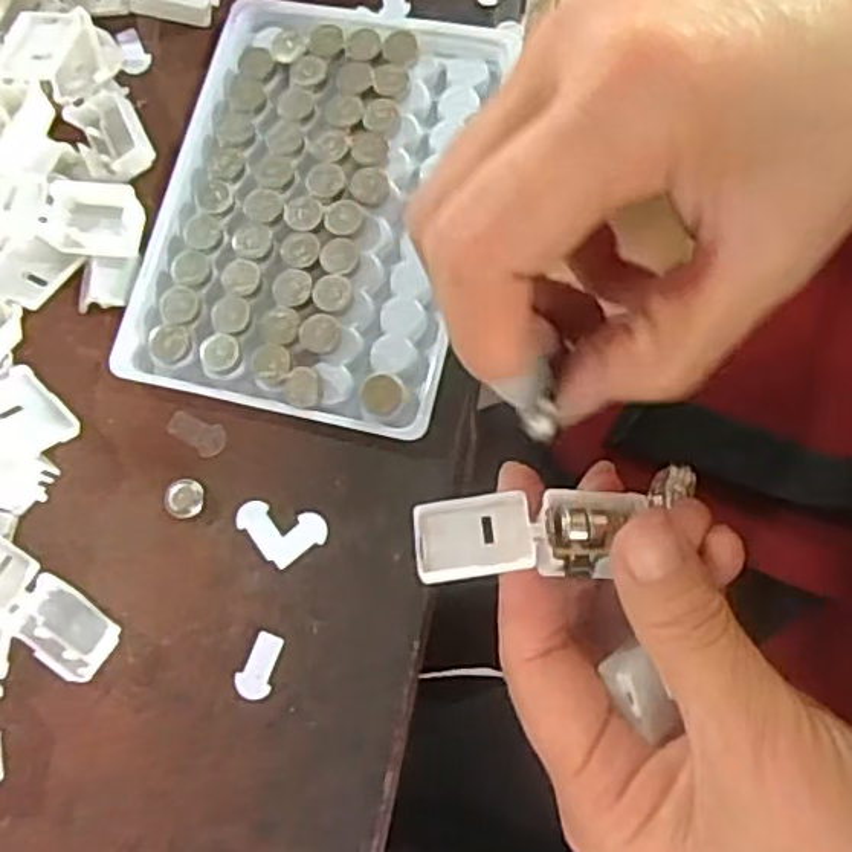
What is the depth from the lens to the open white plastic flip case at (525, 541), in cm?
21.3
